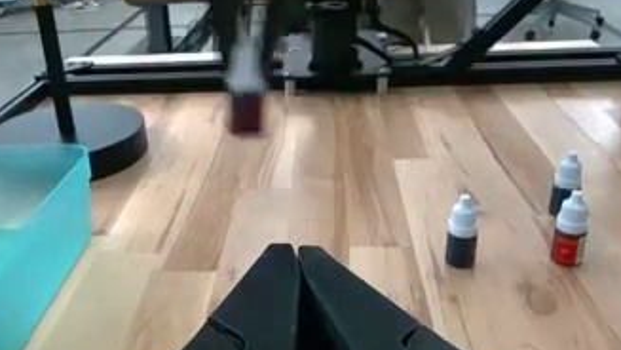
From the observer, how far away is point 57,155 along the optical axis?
0.436 m

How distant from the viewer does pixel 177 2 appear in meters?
1.773

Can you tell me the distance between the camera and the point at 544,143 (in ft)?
1.933

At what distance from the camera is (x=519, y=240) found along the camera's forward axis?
0.440 meters

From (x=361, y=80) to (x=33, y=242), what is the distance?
47.3cm

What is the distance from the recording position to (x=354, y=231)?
0.452m

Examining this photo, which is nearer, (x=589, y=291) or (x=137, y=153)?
(x=589, y=291)

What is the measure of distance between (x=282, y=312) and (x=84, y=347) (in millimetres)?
303

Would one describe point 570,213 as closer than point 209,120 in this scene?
Yes

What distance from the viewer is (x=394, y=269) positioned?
409mm

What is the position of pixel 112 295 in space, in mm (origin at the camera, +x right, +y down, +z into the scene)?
(-127, 78, 385)

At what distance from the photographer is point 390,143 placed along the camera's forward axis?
1.958 ft

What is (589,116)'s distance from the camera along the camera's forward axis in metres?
0.648

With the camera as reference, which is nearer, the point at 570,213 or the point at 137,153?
the point at 570,213

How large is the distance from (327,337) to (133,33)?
367.8 centimetres

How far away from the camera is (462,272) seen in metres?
0.404

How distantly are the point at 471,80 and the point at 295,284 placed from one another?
703mm

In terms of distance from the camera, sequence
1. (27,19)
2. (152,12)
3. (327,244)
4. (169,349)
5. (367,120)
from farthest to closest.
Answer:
(27,19)
(152,12)
(367,120)
(327,244)
(169,349)

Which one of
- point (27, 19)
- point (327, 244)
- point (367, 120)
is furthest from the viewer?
point (27, 19)

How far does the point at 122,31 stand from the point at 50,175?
331.6cm

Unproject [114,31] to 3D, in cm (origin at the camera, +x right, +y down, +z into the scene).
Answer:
(-113.2, -82.8, 344.6)

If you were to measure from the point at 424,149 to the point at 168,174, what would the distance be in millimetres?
236

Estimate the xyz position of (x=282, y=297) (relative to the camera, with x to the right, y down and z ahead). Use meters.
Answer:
(-0.004, 0.016, 0.082)
